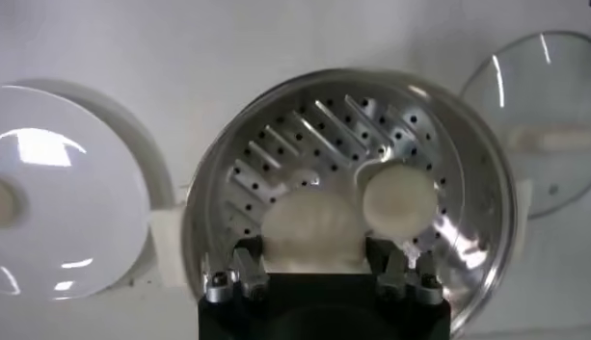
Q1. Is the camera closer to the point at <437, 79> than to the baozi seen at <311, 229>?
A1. No.

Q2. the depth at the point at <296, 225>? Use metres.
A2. Around 0.228 metres.

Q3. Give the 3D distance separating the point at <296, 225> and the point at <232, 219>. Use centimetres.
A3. Around 13.5 centimetres.

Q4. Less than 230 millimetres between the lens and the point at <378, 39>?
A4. No.

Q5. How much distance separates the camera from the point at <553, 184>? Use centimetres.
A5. Around 50.8 centimetres.

